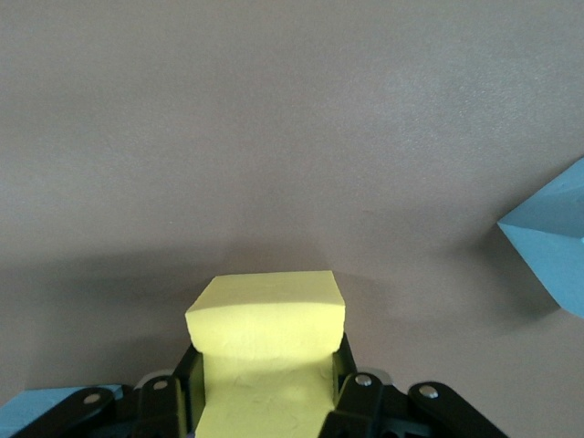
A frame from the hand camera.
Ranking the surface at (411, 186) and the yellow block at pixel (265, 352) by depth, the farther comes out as the surface at (411, 186).
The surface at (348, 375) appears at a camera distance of 12 cm.
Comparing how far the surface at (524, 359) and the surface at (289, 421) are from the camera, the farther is the surface at (524, 359).
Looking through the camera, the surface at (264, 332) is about 13 cm away.
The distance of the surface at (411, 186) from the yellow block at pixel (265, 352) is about 11 cm.
